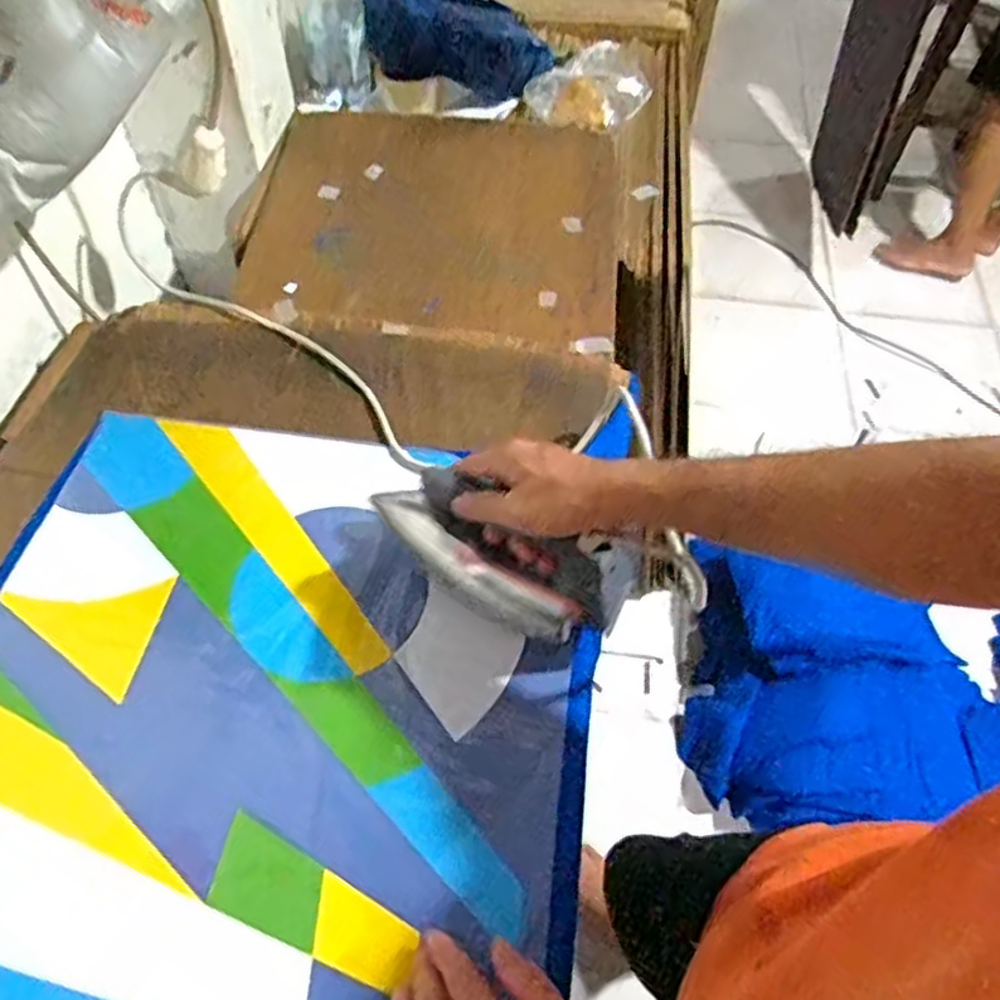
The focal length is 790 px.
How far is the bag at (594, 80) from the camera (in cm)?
112.9
